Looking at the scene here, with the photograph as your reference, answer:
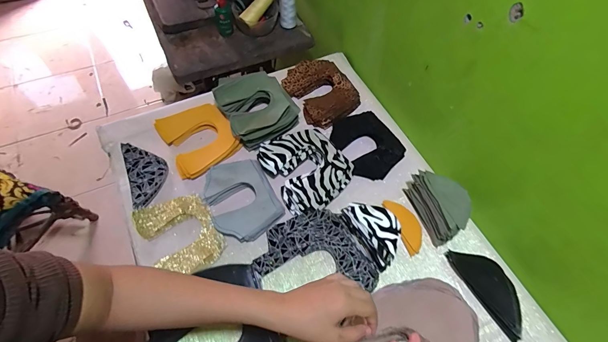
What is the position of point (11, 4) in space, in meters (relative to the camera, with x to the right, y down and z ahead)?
(-1.824, -1.036, 2.009)

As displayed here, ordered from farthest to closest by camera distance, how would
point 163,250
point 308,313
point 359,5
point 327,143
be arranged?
point 359,5
point 327,143
point 163,250
point 308,313

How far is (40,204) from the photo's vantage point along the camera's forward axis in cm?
107.1

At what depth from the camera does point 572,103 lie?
40.4cm

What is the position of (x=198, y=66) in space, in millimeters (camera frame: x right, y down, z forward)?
(-266, -265, 815)

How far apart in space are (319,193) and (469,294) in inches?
12.42

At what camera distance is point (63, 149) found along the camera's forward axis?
1.493 m

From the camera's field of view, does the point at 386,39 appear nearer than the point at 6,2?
Yes

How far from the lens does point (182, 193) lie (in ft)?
2.133

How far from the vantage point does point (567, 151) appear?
16.86 inches

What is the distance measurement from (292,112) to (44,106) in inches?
61.92

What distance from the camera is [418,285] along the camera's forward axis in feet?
1.756

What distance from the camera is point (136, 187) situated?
2.032ft

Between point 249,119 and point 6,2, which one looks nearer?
point 249,119

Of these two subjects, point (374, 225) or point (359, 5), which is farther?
point (359, 5)

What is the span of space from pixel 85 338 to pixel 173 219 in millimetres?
431

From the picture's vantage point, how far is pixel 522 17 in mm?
418

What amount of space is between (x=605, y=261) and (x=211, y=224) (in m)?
0.595

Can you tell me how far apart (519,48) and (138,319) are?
1.899ft

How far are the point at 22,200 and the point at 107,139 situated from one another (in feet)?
1.891

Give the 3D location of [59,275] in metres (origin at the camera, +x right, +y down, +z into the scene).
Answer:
(-0.216, 0.092, 0.285)

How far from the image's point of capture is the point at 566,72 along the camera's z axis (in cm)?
39.7

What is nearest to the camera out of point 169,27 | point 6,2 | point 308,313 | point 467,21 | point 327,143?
point 308,313
